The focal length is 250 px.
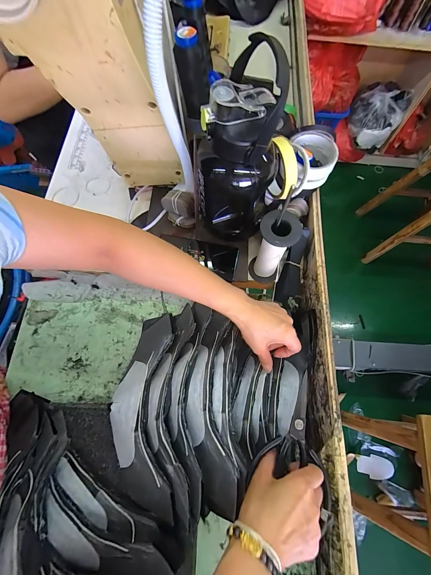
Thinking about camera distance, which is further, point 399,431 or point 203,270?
point 399,431

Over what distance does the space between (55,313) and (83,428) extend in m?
0.218

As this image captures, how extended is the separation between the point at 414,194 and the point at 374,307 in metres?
0.631

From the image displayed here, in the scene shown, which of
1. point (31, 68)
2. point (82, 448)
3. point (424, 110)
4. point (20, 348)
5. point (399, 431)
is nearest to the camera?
point (82, 448)

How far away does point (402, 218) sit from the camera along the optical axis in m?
1.433

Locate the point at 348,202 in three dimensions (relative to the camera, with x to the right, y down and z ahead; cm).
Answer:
(95.4, -60.0, 174.9)

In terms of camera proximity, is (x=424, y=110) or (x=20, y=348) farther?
(x=424, y=110)

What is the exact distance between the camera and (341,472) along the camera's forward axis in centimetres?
30.0

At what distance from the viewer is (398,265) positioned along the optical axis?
134.3cm

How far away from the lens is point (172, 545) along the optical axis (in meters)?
0.318

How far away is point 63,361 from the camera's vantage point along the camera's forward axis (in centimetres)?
45.3

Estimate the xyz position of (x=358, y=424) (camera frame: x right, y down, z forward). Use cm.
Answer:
(50.8, 48.7, 82.9)

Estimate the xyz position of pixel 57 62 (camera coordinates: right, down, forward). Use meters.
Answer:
(-0.189, -0.269, 0.326)

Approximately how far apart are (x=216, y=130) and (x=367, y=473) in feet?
4.448

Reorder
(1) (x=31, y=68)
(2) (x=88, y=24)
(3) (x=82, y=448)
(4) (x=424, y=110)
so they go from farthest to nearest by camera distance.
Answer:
1. (4) (x=424, y=110)
2. (1) (x=31, y=68)
3. (3) (x=82, y=448)
4. (2) (x=88, y=24)

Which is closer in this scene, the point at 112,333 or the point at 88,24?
the point at 88,24

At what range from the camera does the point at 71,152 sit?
0.580 metres

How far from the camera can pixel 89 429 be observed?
386 millimetres

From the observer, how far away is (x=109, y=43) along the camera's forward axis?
0.986ft

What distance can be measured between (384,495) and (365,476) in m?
0.088

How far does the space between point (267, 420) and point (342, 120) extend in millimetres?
1732

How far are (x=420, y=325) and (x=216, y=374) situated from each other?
1.438m

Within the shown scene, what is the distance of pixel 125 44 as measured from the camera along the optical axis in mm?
301
